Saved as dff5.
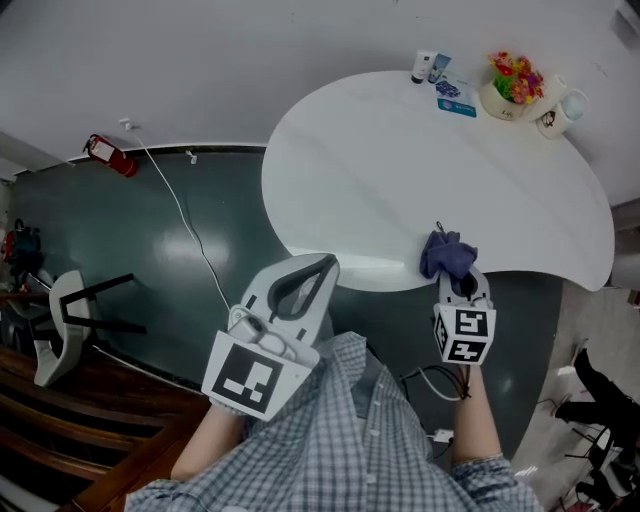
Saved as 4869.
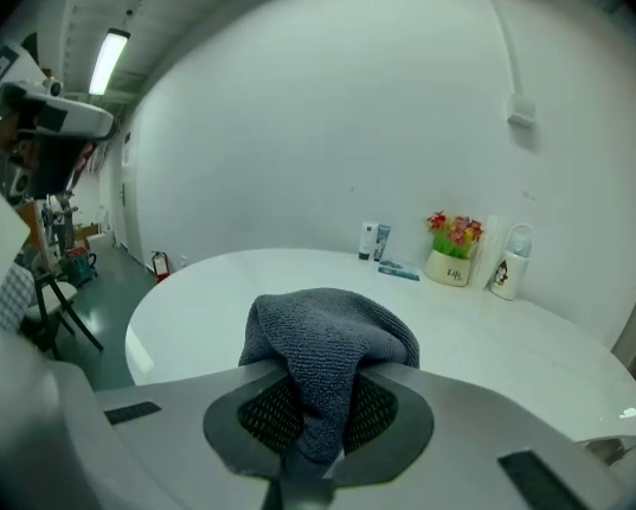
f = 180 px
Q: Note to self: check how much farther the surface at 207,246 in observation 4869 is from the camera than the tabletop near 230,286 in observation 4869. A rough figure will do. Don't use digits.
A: Six hundred seventy-five millimetres.
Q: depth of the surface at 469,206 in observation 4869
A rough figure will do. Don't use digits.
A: Four hundred forty-six millimetres.
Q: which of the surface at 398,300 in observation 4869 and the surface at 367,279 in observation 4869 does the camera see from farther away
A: The surface at 367,279 in observation 4869.
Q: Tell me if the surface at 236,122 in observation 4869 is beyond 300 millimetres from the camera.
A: Yes.
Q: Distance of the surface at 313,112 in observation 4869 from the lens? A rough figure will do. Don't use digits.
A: Five hundred eighty-seven millimetres.
